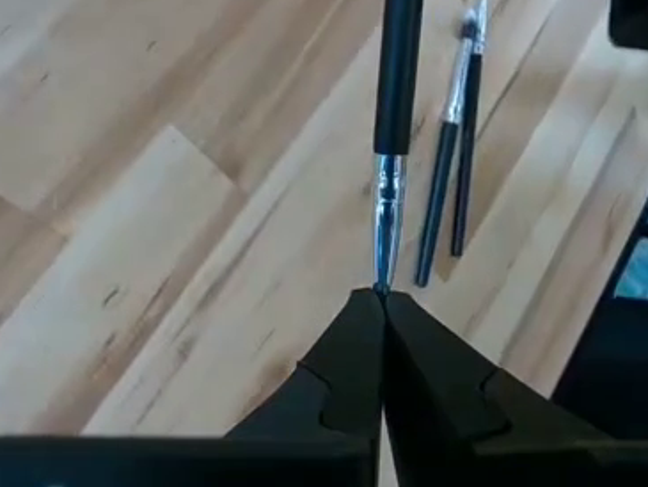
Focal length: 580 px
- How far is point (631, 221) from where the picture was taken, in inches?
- I'd estimate 18.3 inches.
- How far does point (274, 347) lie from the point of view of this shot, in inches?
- Looks like 9.6 inches.
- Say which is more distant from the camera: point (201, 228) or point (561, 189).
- point (561, 189)
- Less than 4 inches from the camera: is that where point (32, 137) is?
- no
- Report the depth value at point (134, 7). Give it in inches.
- 6.9 inches, roughly.
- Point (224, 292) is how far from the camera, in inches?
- That's 8.7 inches.
